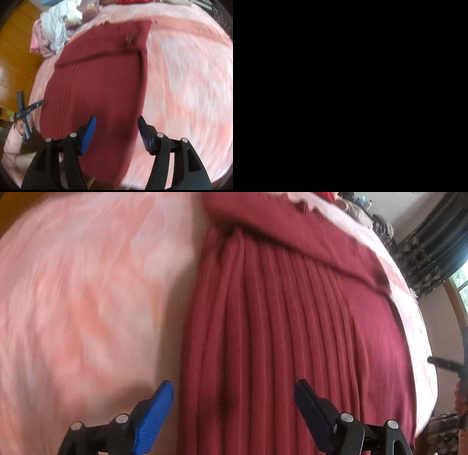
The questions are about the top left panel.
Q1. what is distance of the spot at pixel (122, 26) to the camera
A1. About 283 mm.

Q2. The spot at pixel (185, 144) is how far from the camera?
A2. About 55 mm.

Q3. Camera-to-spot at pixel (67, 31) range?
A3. About 474 mm.

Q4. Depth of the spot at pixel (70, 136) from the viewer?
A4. About 71 mm.

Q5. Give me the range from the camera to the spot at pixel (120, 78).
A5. About 226 mm.

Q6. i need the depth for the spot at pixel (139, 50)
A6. About 223 mm.

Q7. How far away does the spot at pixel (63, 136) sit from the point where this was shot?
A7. About 255 mm.

